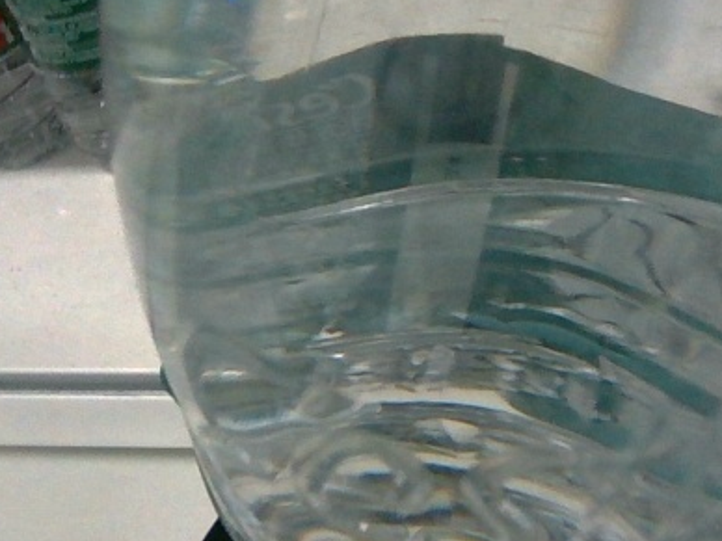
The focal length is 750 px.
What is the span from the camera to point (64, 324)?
0.303 meters

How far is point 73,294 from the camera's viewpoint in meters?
0.313

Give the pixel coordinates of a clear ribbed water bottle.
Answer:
(508, 240)

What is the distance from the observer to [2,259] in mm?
331

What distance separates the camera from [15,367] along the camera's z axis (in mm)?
293

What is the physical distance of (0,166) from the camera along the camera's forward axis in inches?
14.42

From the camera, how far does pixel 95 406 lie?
288 mm

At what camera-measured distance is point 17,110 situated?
1.119 feet

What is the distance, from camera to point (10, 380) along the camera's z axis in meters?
0.295
